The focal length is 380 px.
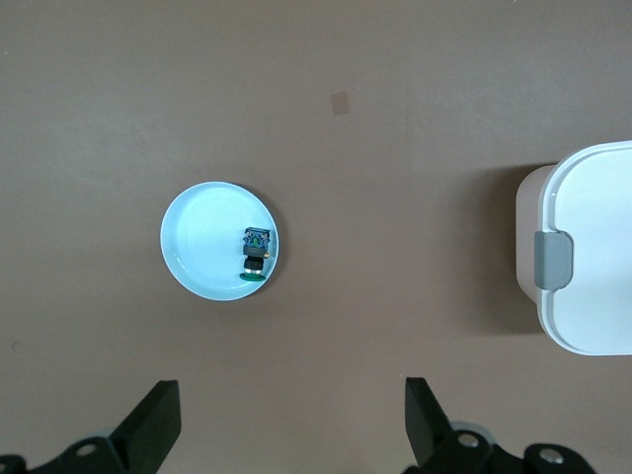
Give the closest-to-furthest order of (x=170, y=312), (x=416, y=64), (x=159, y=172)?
(x=416, y=64) < (x=159, y=172) < (x=170, y=312)

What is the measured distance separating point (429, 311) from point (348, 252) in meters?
0.157

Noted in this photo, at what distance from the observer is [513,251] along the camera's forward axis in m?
0.569

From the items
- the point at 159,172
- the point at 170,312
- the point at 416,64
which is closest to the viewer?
the point at 416,64

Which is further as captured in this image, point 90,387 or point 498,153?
point 90,387

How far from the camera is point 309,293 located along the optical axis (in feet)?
1.993

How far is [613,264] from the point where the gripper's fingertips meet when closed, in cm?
41.9

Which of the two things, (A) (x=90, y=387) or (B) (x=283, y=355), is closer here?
(B) (x=283, y=355)

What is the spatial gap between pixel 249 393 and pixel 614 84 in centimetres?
71.6

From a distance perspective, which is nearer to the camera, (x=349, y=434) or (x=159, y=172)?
(x=159, y=172)

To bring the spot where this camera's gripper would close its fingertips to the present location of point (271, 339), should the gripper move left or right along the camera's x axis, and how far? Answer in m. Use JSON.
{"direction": "left", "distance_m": 0.068}

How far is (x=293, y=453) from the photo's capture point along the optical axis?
2.167ft

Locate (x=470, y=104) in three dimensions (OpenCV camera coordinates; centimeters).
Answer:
(21.4, -19.4, 53.8)

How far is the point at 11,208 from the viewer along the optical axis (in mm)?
623

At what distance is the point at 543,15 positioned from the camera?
511 millimetres

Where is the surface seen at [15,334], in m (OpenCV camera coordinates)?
(-0.532, 0.163, 0.664)

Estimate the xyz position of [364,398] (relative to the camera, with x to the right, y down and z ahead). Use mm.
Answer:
(76, 260, 631)

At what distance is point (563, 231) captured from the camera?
413 mm

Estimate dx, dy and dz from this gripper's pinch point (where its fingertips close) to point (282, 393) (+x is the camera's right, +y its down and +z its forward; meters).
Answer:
(-0.051, 0.194, 0.478)

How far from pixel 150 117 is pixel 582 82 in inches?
24.45

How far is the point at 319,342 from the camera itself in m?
0.620

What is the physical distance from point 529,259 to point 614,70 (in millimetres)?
290

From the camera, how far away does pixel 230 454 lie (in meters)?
0.672

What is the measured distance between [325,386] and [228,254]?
27.0cm

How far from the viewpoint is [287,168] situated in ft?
1.888

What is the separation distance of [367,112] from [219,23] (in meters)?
0.249

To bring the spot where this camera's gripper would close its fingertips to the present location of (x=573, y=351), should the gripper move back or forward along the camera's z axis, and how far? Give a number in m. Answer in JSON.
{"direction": "forward", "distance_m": 0.277}
